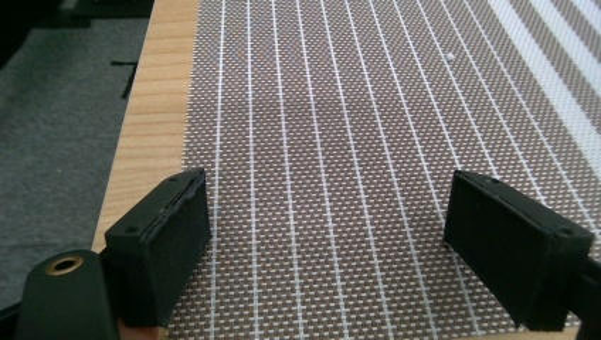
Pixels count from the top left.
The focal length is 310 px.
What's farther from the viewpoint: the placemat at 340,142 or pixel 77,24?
Pixel 77,24
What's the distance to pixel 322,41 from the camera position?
0.147 m
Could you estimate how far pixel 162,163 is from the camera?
0.116 m
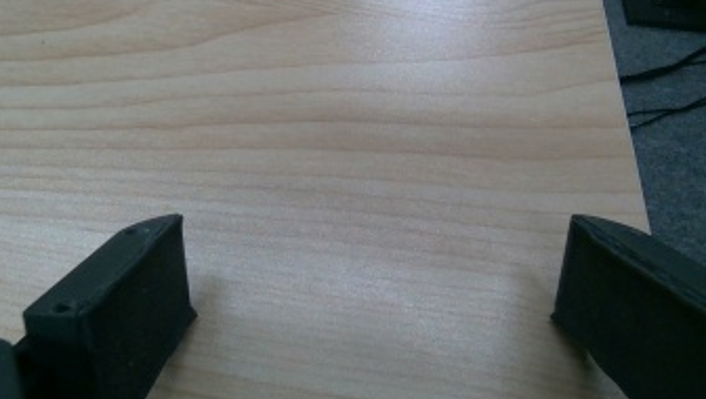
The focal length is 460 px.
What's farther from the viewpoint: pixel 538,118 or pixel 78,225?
Pixel 538,118
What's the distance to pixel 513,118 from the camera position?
0.136 m
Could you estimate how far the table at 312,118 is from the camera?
0.132 m
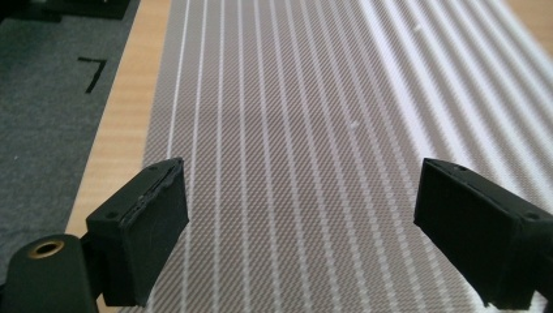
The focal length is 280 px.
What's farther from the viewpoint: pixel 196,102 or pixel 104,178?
Pixel 196,102
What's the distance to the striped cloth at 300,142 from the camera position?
0.161 m
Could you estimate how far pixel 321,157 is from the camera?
0.157 m
